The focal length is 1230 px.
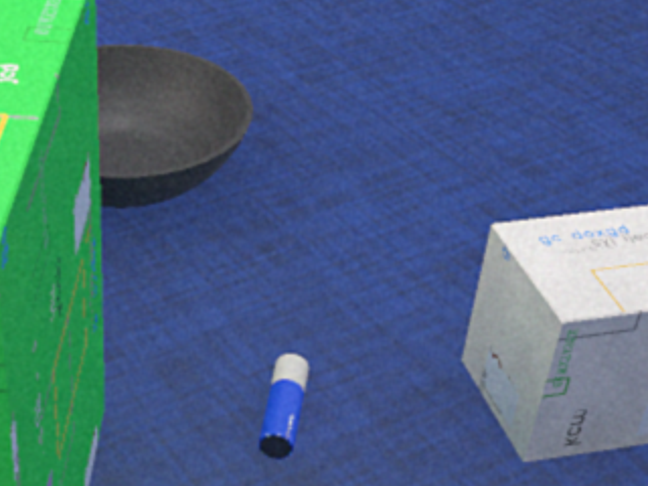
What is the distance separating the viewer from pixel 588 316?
18.62 inches

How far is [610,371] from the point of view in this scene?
495 millimetres

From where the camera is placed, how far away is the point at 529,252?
503 mm

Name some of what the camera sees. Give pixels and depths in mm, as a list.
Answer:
- battery [284, 408]: 504 mm

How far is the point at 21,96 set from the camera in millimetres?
329

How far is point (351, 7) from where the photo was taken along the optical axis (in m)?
0.845
